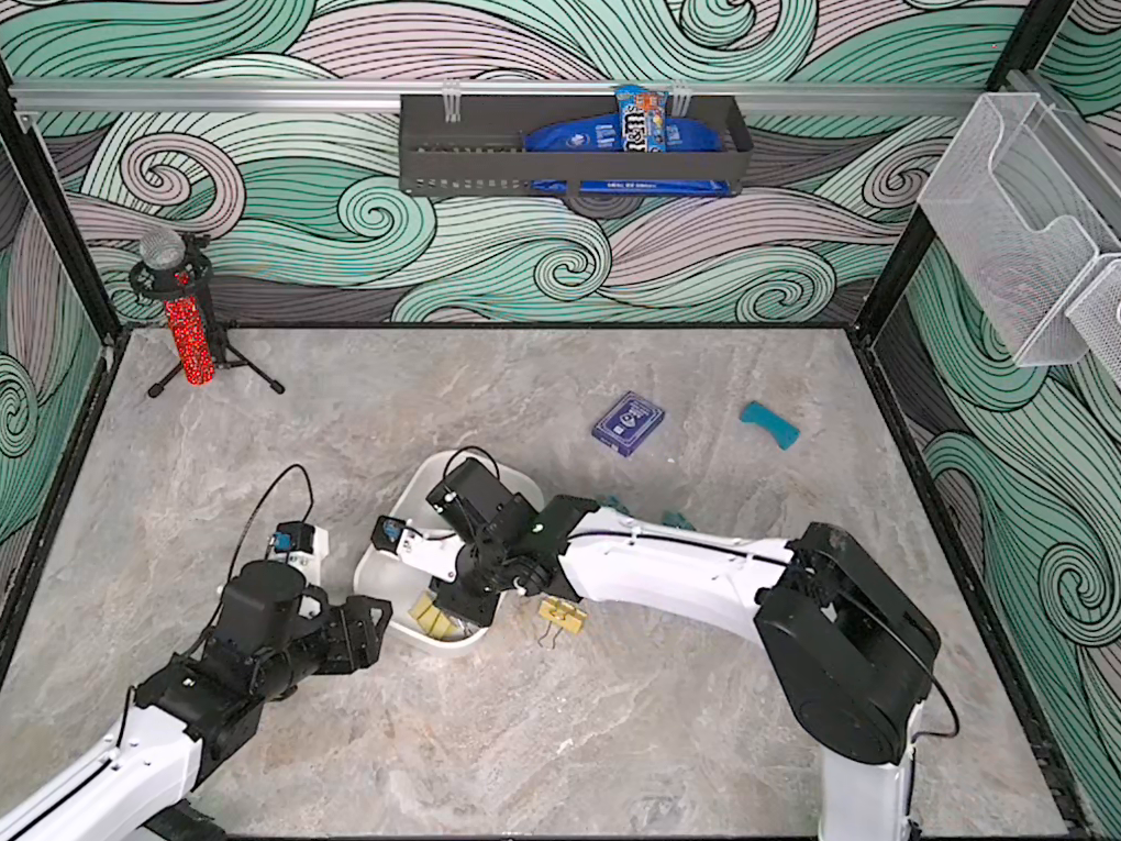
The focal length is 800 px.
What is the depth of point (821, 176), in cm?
108.7
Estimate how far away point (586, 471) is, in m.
1.07
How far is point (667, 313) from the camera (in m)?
1.27
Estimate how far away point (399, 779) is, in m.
0.82
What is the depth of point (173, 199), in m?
1.11
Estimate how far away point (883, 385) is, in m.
1.24
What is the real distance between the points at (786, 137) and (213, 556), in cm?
89.9
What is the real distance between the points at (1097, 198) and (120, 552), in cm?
114.7
